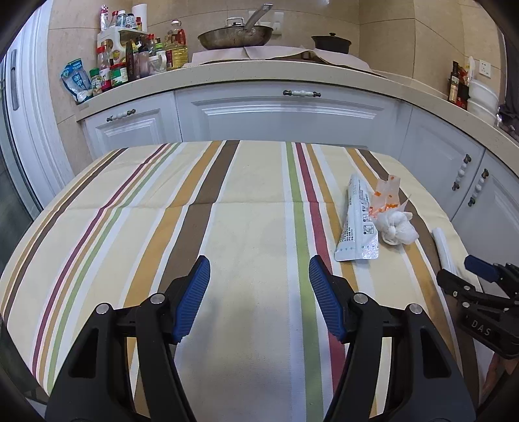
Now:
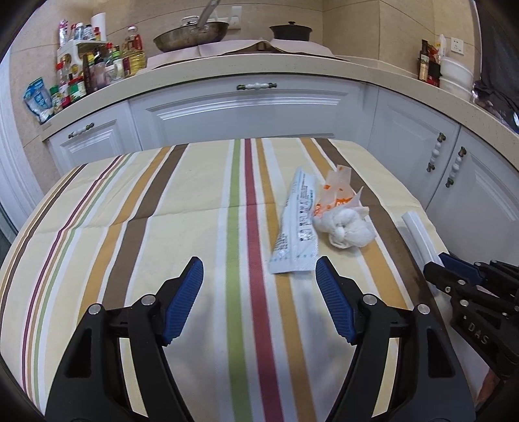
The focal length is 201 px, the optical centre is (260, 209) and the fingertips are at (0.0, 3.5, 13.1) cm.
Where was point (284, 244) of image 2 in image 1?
[350, 237]
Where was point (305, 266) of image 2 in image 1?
[368, 255]
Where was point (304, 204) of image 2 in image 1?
[364, 205]
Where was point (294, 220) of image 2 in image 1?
[358, 216]
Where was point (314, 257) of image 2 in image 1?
[375, 248]
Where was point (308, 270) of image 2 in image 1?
[369, 259]
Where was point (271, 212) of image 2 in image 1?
[331, 210]
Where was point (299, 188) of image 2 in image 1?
[357, 191]
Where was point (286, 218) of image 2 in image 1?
[351, 215]
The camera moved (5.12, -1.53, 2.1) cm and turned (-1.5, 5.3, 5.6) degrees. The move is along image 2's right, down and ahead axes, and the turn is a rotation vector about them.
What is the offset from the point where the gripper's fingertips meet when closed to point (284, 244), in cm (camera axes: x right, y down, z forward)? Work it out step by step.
Match in image 1: (350, 237)
Lens distortion: too large to triangulate
Estimated depth ≈ 16.5 cm
Right of the camera = (x - centre x) * depth / focal length = (284 - 260) * 16.5 / 201 = 2.0 cm
Down from the camera = (y - centre y) * depth / focal length = (244 - 209) * 16.5 / 201 = 2.9 cm
From the fingertips = (right, down, depth) - fingertips = (2.0, 2.9, 16.5) - (0.0, 3.5, 13.1) = (2.0, -0.6, 3.4) cm
Is that point where the fingertips would close? no
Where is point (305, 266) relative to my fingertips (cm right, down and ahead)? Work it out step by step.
Match in image 1: (368, 255)
Lens distortion: too large to triangulate
Estimated depth ≈ 14.9 cm
Right of the camera ≈ 3.5 cm
Down from the camera ≈ 4.4 cm
From the fingertips = (right, down, depth) - fingertips = (3.5, 4.4, 14.9) - (0.0, 3.5, 13.1) = (3.5, 0.9, 1.8) cm
Is that point where the fingertips would close? maybe
